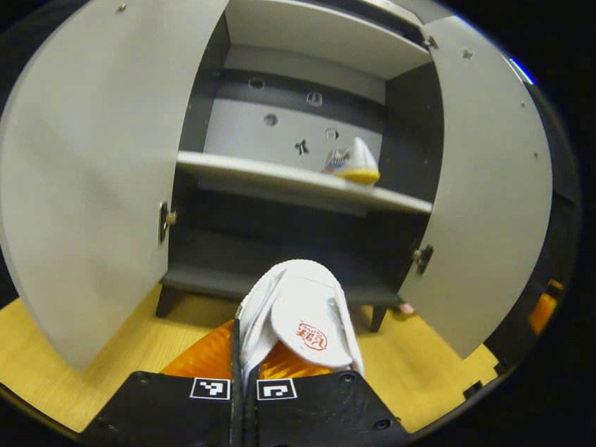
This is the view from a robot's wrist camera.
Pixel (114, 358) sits 21.1cm from the camera.
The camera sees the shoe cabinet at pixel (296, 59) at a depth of 46.0cm.
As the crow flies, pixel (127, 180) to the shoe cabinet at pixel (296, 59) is 57.5cm.
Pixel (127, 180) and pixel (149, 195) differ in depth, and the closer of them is pixel (127, 180).
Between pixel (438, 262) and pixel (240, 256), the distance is 41.0cm.
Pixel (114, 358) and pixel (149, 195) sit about 32.4cm from each other.
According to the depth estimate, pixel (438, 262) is 35.5cm from the camera.
